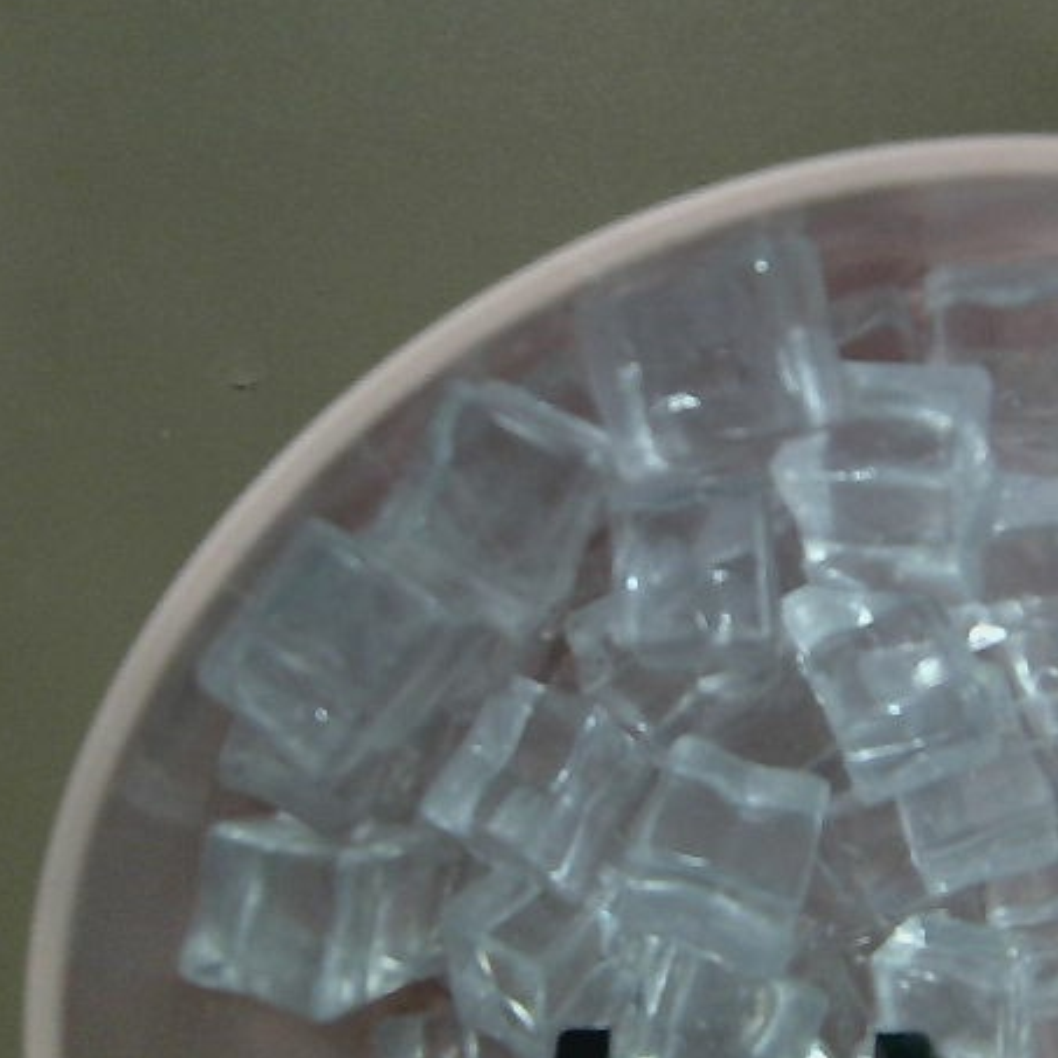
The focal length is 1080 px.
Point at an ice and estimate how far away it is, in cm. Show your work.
Pixel: (314, 923)
Edges: (202, 888), (437, 939)
Size in the image = √((437 − 202)² + (939 − 888)²) = 240 px
Actual size ≈ 3.2 cm
Distance = focal length × actual size ÷ size in the image = 1080 × 3.2 ÷ 240 = 14.4 cm
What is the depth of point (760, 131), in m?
0.189
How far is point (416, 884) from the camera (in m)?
0.144
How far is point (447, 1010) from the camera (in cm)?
16.0
